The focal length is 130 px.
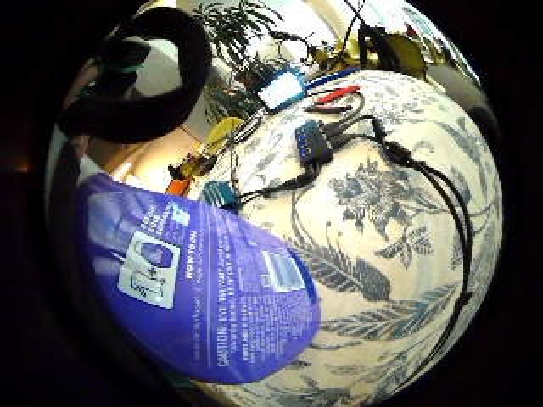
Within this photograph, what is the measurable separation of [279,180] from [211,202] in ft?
0.344

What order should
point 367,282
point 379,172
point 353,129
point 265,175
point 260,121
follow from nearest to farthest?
point 367,282 → point 379,172 → point 353,129 → point 265,175 → point 260,121

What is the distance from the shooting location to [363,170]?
10.5 centimetres

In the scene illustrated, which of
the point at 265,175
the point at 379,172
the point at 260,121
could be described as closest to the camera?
the point at 379,172

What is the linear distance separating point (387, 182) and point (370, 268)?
0.233 ft

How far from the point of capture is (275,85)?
281 mm

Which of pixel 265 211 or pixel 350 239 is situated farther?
pixel 265 211

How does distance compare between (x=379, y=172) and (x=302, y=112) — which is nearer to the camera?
(x=379, y=172)

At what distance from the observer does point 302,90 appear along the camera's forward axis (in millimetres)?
277

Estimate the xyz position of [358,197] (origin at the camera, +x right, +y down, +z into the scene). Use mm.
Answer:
(71, 1, 98)

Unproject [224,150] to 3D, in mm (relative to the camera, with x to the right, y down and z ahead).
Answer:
(-192, -175, 450)

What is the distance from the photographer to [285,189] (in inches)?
5.83

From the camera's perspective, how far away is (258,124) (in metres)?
0.368

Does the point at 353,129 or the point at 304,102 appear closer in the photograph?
the point at 353,129

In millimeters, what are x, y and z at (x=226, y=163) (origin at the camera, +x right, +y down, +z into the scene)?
(-145, -96, 359)

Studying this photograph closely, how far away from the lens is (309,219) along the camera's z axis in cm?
11.8

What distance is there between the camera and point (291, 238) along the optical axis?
0.121 metres

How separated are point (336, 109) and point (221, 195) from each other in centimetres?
22.3

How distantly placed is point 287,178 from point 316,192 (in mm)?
51

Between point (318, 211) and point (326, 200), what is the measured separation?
0.042 feet

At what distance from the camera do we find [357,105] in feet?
0.494

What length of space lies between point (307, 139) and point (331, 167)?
54mm

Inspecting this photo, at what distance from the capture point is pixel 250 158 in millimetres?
272
